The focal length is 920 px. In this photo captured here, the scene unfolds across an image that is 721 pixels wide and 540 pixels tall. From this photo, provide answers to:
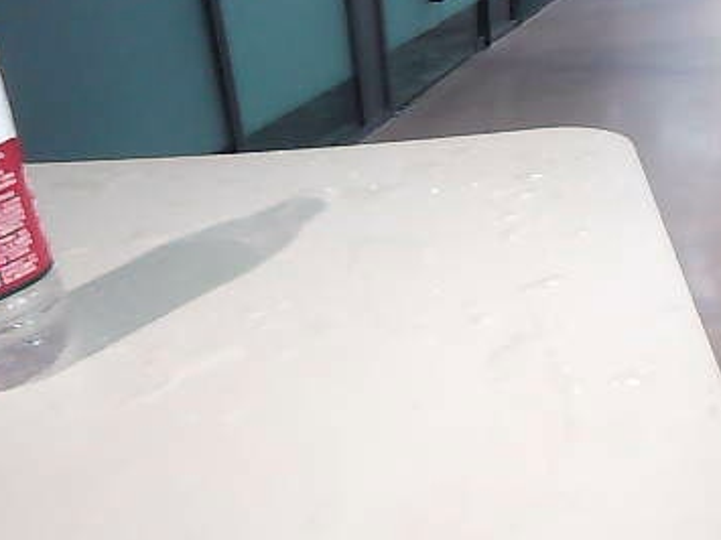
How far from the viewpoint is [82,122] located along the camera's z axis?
2310 millimetres

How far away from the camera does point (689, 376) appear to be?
0.319m

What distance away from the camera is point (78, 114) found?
2294 mm

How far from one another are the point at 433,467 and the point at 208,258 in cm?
22.6

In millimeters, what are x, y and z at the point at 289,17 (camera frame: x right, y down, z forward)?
(-232, -841, 3179)

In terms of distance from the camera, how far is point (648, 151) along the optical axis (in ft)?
10.661

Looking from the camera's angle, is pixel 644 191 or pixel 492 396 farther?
pixel 644 191

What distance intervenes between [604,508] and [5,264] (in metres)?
0.232

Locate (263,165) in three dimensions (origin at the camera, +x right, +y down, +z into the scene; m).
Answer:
(-0.064, -0.069, 0.626)

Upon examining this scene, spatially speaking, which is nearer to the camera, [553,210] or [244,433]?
[244,433]

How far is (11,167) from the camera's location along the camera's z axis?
35.4 centimetres

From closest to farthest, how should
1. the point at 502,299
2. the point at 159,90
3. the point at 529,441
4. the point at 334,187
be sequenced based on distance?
the point at 529,441, the point at 502,299, the point at 334,187, the point at 159,90

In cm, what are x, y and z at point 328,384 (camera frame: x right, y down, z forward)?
(-1.2, 4.3, 34.6)

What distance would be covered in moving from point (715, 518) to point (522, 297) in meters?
0.161

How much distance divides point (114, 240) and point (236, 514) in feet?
0.898

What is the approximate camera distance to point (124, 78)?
8.009 feet

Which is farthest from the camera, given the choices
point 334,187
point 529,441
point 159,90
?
point 159,90

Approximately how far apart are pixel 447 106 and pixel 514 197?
352.1cm

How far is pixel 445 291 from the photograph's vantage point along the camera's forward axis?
1.344 feet

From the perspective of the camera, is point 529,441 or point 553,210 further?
point 553,210

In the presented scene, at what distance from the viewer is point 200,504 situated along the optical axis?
0.940 ft

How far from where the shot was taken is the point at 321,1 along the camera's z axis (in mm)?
3368

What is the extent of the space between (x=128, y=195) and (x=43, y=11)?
1.766 m
